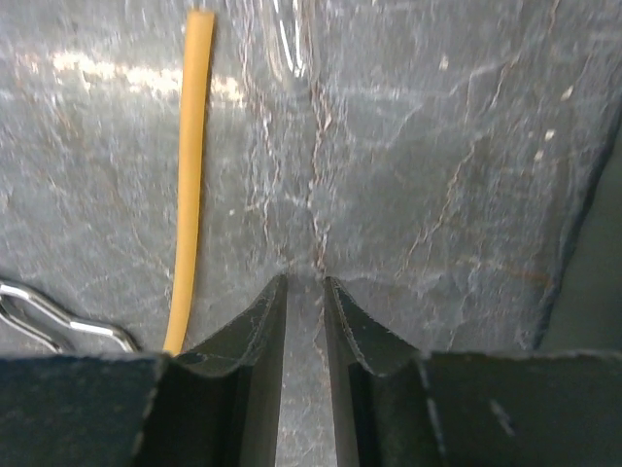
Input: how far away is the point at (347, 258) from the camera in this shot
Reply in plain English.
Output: Somewhere near 5.8 inches.
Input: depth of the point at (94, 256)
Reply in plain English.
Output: Depth: 5.7 inches.
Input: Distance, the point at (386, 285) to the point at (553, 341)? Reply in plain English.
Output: Approximately 2.7 inches.
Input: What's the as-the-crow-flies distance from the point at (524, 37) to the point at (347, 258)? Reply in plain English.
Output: Straight line: 3.6 inches.
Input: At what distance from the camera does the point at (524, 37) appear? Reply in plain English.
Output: Around 4.5 inches.
